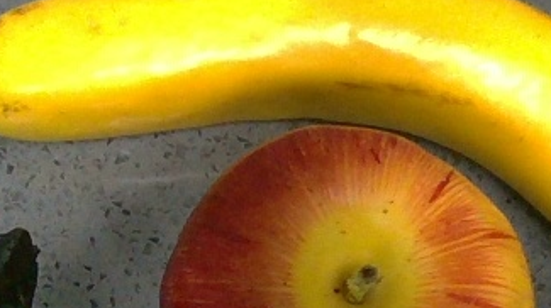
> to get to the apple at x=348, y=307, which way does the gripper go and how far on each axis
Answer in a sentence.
I can touch the apple at x=348, y=307 with my fingertips by moving 7mm to the right, 13mm down and 1mm back.
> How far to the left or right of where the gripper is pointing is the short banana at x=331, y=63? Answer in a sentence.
Relative to the jaws, the side-to-side position of the short banana at x=331, y=63 is 11mm to the right.
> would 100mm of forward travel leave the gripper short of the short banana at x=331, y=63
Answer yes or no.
No
